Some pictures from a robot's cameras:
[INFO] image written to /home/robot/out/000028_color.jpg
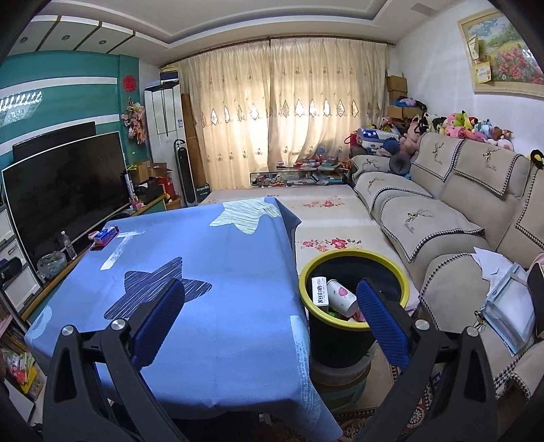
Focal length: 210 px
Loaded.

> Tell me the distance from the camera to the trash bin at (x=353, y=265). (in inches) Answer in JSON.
{"value_in": 19.0}
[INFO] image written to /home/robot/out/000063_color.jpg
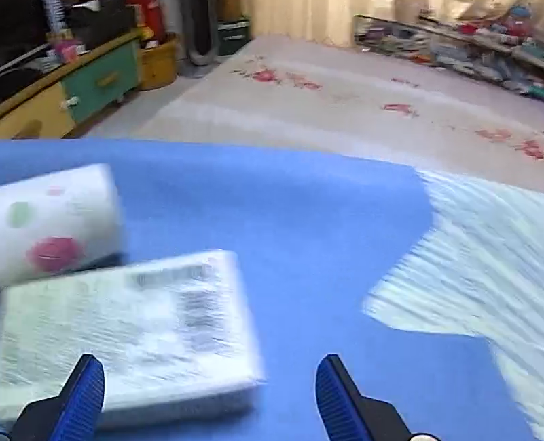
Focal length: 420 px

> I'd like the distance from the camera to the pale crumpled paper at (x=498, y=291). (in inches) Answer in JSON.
{"value_in": 8.7}
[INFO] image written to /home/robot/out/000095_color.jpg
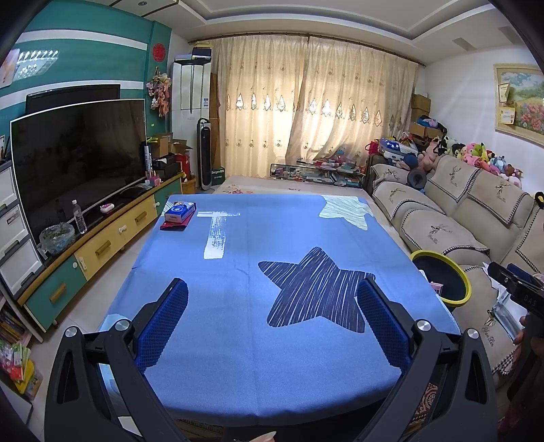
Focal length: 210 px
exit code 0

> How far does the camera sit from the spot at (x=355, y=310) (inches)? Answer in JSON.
{"value_in": 11.7}
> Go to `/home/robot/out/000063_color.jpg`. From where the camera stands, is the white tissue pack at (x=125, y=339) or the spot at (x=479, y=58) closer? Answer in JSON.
{"value": "white tissue pack at (x=125, y=339)"}
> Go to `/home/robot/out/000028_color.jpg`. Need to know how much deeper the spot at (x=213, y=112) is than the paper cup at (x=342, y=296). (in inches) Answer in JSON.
{"value_in": 87.8}
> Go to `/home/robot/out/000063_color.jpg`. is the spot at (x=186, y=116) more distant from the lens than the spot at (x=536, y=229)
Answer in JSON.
{"value": true}
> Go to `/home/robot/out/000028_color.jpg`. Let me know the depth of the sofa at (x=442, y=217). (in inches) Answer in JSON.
{"value_in": 35.7}
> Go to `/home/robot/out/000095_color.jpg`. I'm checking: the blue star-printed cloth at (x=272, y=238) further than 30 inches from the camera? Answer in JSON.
{"value": false}
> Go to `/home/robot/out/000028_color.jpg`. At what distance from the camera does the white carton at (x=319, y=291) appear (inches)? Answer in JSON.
{"value_in": 15.4}
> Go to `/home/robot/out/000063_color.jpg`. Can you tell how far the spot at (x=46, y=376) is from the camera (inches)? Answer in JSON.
{"value_in": 5.6}
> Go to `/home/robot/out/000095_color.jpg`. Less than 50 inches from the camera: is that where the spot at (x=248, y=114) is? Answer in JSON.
{"value": false}
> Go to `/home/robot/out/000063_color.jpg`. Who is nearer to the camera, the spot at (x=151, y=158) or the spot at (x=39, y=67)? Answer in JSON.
{"value": "spot at (x=151, y=158)"}
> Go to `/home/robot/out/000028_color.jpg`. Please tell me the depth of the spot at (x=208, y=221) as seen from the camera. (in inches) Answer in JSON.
{"value_in": 23.6}
